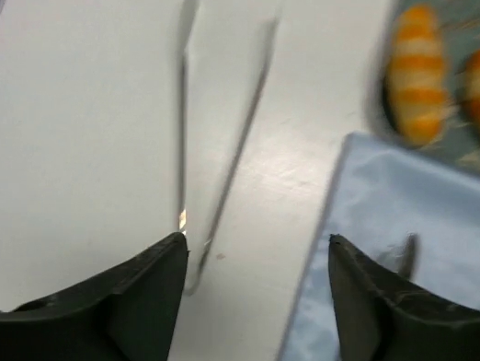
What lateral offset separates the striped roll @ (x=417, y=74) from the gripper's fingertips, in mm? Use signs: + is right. +129
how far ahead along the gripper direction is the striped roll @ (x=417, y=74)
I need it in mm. 196
